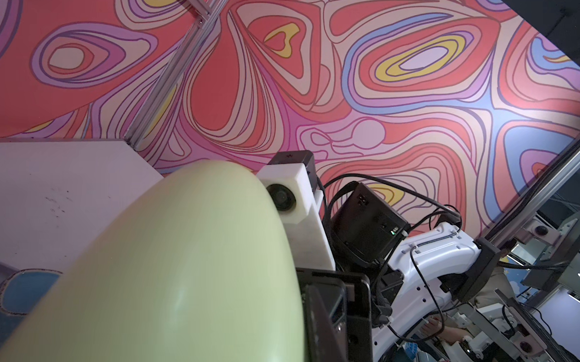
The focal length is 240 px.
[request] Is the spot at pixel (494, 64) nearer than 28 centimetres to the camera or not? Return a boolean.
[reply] false
